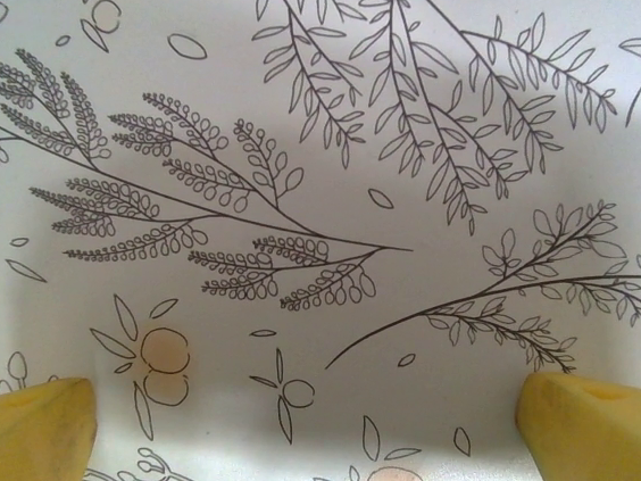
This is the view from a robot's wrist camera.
Q: Estimate the distance between the camera and the spot at pixel x=227, y=243. Reply in plain English.
A: 8.9 cm.
Q: Taking 14 cm as the threshold, is the spot at pixel x=608, y=76 beyond it from the camera?
A: No.
Q: Distance between the spot at pixel x=91, y=73 and the spot at pixel x=227, y=243 please
Reply in plain English.
A: I'd say 4.3 cm.
Q: How far back from the lens is the spot at pixel x=233, y=196? Reply in plain English.
A: Close to 8.8 cm.
Q: Camera-to-spot at pixel x=91, y=73 range? Reply in plain English.
A: It's about 8.4 cm away.
Q: How far would I have to move to get from the spot at pixel x=233, y=196 to the spot at pixel x=41, y=298 in a straight line? Reply in plain English.
A: Best guess: 4.7 cm.
